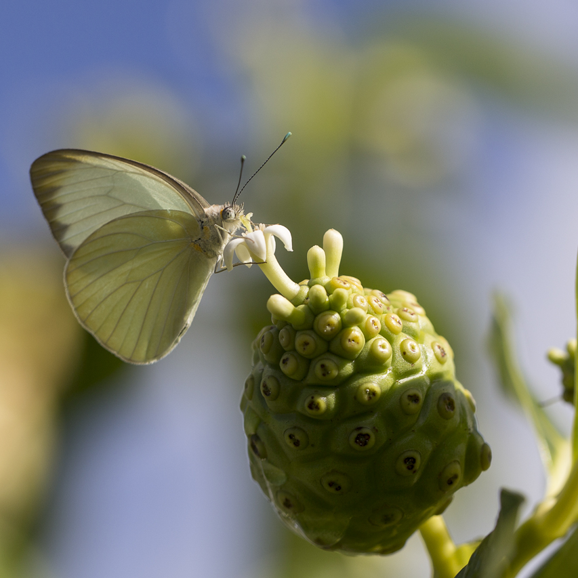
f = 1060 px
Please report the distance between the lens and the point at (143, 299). 7.2in
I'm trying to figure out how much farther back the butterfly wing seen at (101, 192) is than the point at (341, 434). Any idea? 2.8in
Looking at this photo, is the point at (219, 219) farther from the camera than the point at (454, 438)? Yep
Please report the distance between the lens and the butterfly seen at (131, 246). 7.5in
